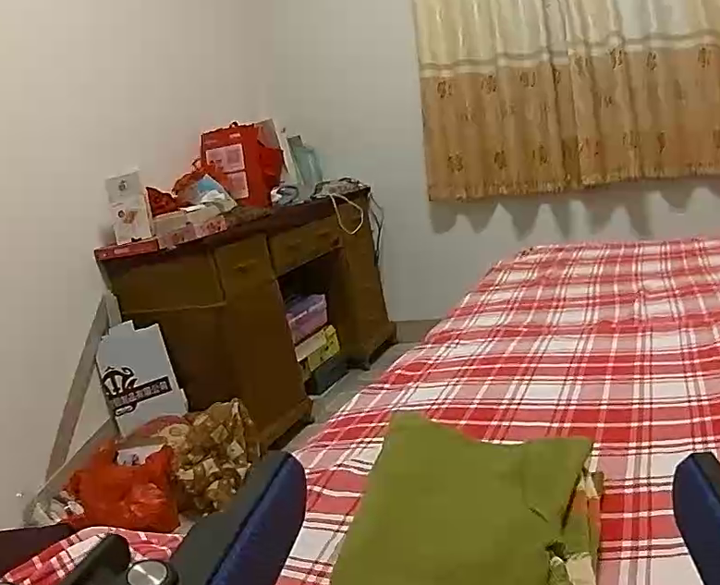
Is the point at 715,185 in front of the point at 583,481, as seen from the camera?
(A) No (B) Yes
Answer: A
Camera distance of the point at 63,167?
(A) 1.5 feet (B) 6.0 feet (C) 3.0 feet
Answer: B
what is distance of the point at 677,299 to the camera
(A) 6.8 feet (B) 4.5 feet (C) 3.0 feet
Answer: C
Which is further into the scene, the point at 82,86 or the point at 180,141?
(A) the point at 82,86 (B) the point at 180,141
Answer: B
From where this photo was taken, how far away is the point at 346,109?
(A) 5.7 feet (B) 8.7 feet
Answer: B
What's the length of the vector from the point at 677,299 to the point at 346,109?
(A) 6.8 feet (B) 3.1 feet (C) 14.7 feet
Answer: A
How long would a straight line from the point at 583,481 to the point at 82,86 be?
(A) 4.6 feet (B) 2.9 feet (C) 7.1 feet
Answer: C
